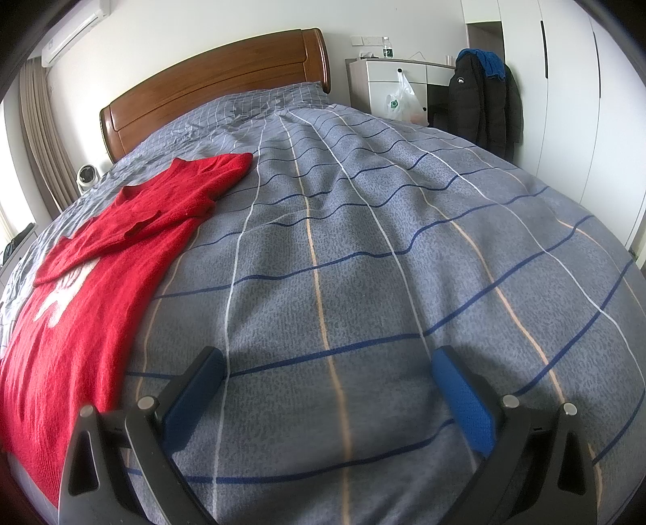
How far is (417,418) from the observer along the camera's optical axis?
6.9 centimetres

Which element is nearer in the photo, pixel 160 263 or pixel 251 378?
pixel 251 378

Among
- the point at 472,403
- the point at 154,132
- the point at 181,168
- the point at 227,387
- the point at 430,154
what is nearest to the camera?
the point at 472,403

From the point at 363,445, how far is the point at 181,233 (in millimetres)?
181

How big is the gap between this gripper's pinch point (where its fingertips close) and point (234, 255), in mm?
74

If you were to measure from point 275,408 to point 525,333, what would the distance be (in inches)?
4.13

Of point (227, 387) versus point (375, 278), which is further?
point (375, 278)

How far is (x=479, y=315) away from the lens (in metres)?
0.090

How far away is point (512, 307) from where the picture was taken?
88 millimetres

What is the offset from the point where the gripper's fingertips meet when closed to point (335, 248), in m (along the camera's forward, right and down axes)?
(0.005, 0.004, -0.051)

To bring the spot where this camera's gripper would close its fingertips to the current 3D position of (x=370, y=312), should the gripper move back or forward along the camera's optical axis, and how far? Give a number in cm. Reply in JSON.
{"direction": "back", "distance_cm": 2.7}

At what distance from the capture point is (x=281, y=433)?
0.068 m

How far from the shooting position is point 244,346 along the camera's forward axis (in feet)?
0.303

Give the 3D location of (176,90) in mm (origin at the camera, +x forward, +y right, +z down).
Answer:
(1061, -989, -1222)

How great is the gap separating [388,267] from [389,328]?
0.117ft

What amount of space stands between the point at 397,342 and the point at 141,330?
0.408 ft

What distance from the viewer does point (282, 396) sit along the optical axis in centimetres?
7.8

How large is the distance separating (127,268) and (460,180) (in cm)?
26.5

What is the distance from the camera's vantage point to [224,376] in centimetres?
8.7

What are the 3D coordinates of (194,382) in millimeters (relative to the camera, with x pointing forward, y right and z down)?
(69, -44, 35)

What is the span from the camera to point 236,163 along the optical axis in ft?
0.843

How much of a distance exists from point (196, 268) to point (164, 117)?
5.789ft

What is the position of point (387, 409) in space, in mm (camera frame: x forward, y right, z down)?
(72, 20, 44)

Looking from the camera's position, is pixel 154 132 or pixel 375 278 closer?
pixel 375 278

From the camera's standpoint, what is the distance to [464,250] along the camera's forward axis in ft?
0.370

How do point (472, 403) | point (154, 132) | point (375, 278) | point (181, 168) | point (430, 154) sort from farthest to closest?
point (154, 132), point (181, 168), point (430, 154), point (375, 278), point (472, 403)

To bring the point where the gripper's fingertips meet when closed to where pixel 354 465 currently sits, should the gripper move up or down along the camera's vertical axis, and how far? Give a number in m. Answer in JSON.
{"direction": "down", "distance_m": 0.022}
